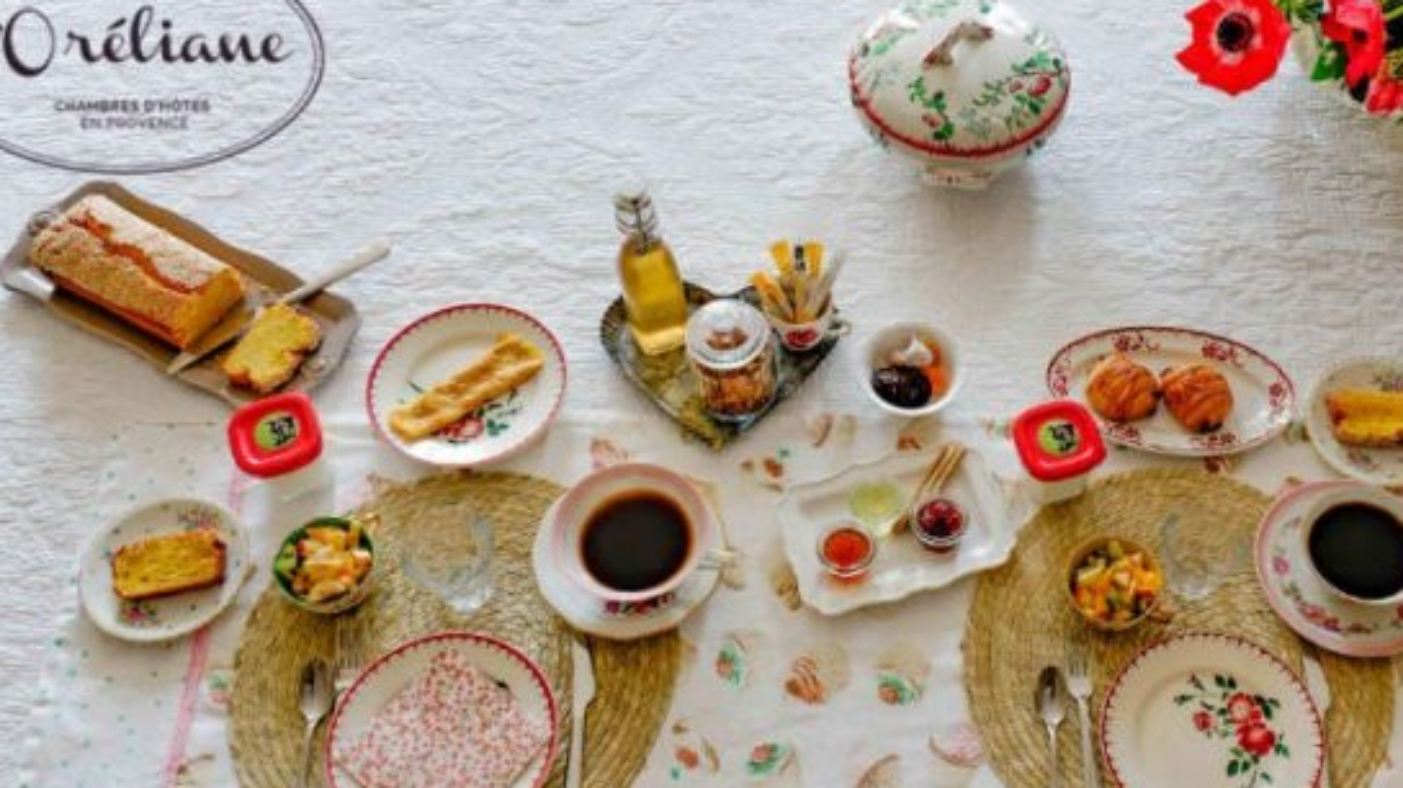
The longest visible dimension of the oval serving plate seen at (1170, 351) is 0.2 meters.
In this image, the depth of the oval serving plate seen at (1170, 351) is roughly 1.6 meters.
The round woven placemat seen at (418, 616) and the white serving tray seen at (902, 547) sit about 0.4 meters from each other.
